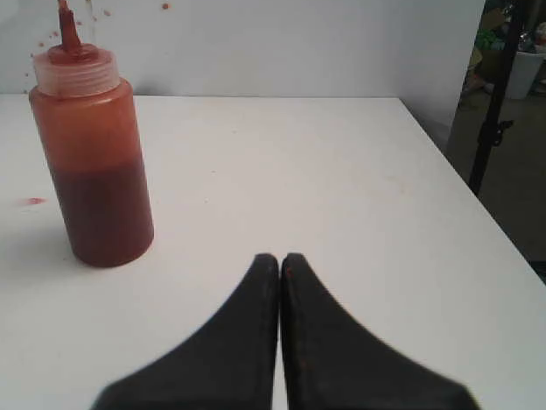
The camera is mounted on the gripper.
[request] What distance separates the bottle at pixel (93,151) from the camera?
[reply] 0.297 m
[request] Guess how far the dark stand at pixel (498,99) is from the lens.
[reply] 0.691 m
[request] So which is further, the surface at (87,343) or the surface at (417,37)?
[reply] the surface at (417,37)
